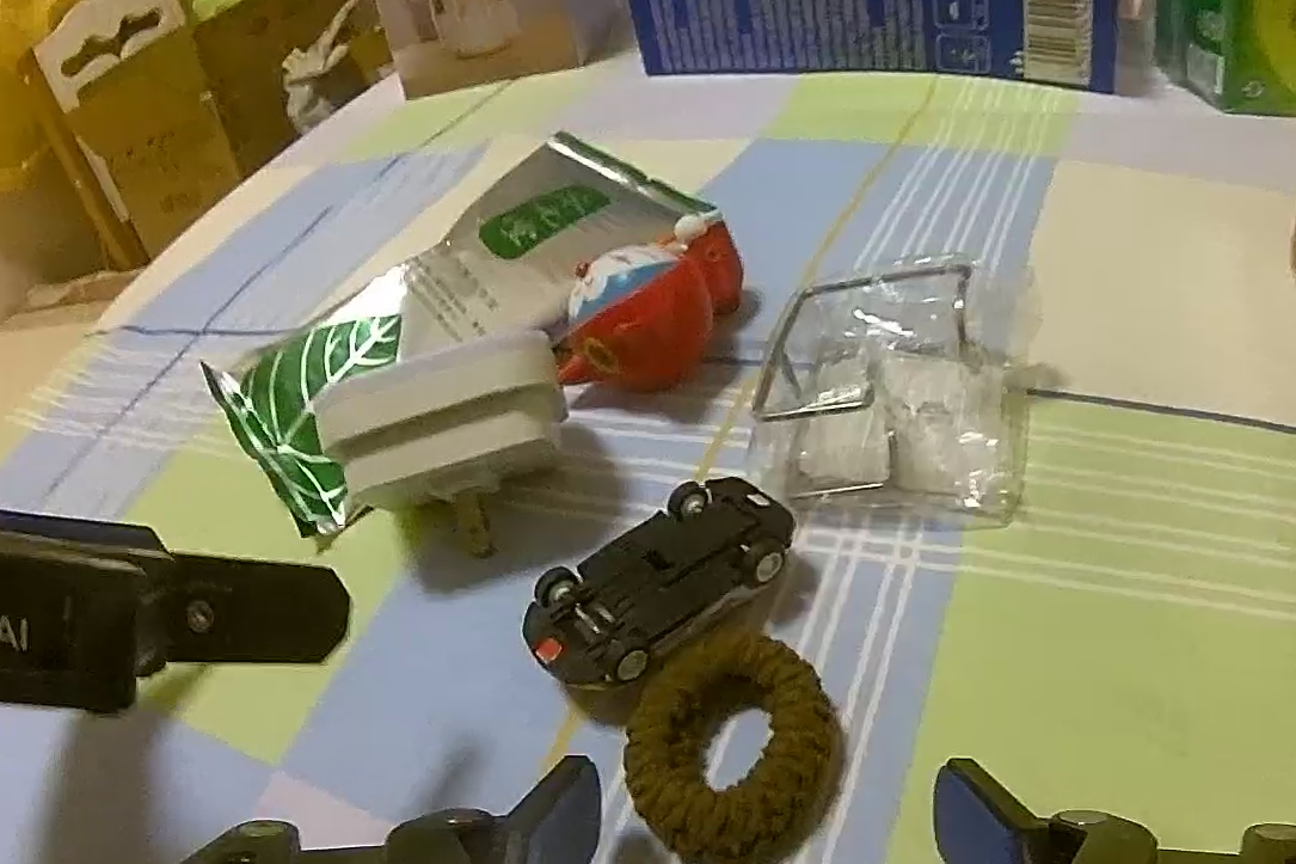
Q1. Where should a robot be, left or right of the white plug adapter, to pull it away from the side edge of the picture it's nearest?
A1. Right.

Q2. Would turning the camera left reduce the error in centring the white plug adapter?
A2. Yes.

